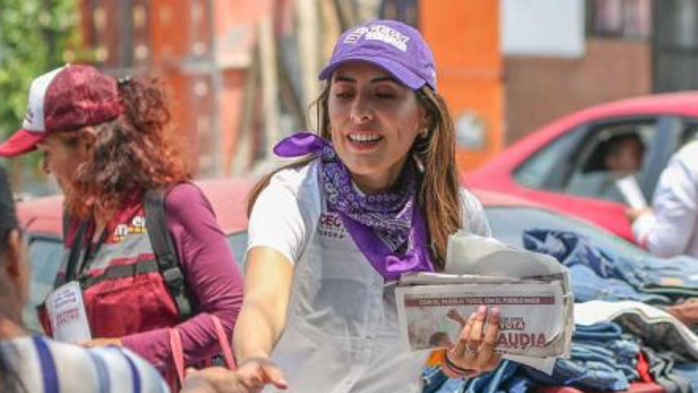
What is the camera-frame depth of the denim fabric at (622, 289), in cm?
517.2
